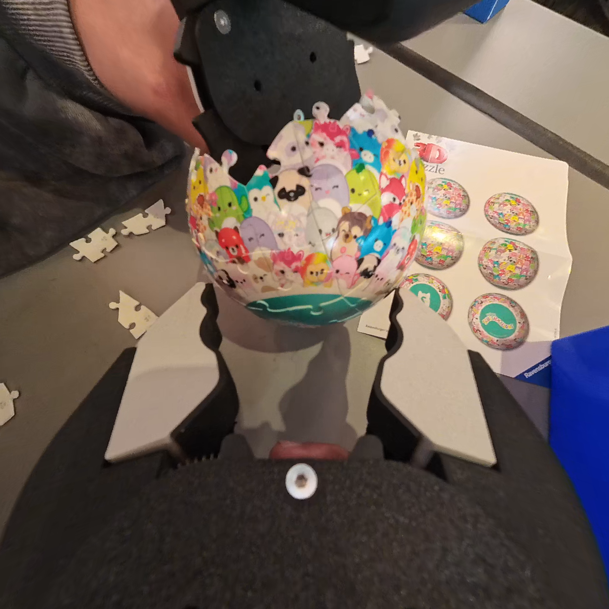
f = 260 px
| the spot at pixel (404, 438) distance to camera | 65 mm |
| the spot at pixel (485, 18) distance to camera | 286 mm |
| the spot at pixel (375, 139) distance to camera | 89 mm |
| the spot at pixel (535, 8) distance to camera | 295 mm |
